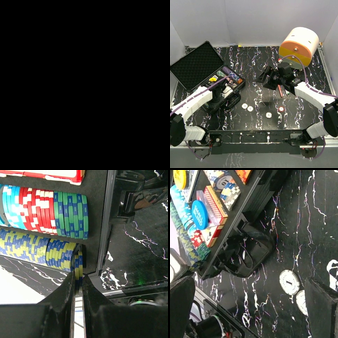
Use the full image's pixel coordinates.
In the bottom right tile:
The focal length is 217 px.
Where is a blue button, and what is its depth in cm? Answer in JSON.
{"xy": [199, 214], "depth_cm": 35.6}
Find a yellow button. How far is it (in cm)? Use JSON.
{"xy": [179, 174], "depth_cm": 38.9}
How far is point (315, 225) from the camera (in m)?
0.27
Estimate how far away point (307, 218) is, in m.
0.28
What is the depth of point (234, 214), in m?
0.32
